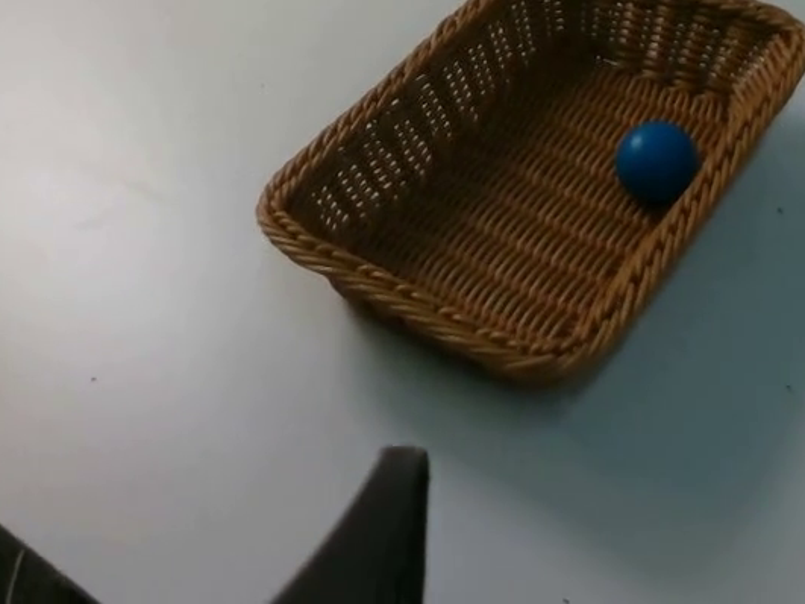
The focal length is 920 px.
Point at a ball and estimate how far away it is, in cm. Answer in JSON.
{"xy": [655, 160], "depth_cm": 49.4}
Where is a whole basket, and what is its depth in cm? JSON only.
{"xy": [420, 134], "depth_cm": 53.5}
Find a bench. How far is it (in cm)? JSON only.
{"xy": [132, 58], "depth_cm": 63.0}
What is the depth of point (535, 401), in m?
0.447
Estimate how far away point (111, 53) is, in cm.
63.3
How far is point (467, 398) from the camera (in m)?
0.448
